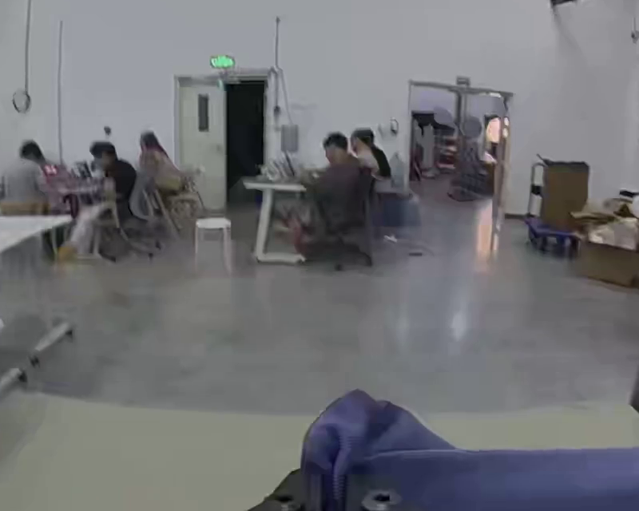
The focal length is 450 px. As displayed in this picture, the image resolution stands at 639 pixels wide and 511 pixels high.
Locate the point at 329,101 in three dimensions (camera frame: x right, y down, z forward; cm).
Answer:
(14.3, -228.7, 648.5)

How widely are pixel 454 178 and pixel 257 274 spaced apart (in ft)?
14.428

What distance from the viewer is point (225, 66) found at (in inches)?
246.20

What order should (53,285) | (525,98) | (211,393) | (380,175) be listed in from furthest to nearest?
1. (525,98)
2. (380,175)
3. (53,285)
4. (211,393)

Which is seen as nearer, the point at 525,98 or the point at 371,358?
the point at 371,358

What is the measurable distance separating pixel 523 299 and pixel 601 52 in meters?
5.619

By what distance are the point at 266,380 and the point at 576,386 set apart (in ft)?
5.729

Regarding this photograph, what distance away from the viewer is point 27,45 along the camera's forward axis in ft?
19.267

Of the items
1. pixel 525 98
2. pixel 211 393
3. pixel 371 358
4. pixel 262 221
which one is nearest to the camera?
pixel 211 393

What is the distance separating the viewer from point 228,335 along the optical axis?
9.093 ft

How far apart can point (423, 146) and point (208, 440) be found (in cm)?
667.9

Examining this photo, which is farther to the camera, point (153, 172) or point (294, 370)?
point (153, 172)

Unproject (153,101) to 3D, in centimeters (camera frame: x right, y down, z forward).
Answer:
(-249.1, -233.7, 633.2)

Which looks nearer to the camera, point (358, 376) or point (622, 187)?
point (358, 376)

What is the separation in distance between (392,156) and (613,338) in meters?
4.548

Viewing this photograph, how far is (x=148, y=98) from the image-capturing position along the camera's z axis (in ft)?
20.717

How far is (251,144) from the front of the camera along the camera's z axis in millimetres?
6707

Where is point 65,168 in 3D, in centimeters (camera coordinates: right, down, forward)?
(-289.0, -100.6, 463.4)

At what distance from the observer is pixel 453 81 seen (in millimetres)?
6477

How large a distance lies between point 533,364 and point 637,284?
2.469m

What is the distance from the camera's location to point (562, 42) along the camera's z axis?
20.685 feet

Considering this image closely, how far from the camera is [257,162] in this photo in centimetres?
679.2

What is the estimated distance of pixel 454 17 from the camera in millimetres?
6197
